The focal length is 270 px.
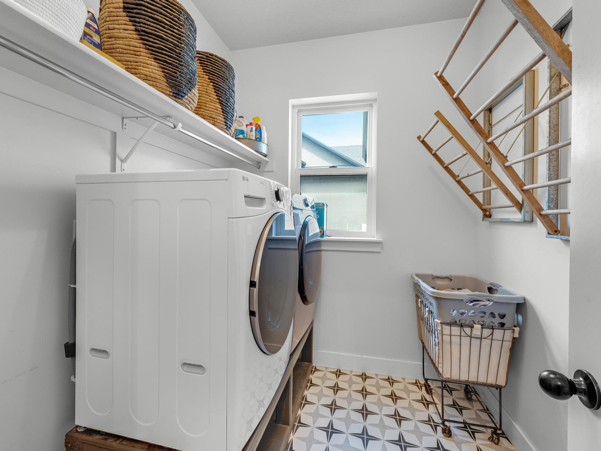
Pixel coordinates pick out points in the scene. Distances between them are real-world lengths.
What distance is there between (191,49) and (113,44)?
0.28m

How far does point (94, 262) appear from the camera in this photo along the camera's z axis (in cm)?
90

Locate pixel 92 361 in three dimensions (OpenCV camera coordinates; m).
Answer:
(-0.69, 0.45, 0.91)

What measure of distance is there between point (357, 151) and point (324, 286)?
3.77 ft

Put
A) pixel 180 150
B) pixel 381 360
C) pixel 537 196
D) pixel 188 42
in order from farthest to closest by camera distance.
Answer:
pixel 381 360 > pixel 180 150 > pixel 537 196 > pixel 188 42

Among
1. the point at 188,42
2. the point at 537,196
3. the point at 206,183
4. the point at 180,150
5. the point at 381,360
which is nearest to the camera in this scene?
the point at 206,183

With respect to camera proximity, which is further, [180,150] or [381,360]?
[381,360]

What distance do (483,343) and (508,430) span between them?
1.69ft

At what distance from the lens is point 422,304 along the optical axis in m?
1.76

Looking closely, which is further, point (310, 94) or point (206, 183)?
point (310, 94)

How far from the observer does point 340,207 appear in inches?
89.6

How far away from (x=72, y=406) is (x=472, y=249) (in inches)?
91.3

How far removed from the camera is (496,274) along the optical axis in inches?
64.6

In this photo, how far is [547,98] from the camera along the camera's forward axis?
1162mm

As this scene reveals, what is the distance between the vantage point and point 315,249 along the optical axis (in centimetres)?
172

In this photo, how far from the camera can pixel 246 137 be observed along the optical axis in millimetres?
1954

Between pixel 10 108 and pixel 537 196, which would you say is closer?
pixel 10 108

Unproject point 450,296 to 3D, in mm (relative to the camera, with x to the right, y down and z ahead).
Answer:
(803, 378, 1444)

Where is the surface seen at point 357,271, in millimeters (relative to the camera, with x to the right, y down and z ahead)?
(446, 357, 2093)

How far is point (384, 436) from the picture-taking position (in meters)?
1.43

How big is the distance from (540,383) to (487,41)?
208 cm

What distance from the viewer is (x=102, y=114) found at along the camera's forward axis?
1.13 meters

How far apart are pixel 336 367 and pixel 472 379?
3.19 ft
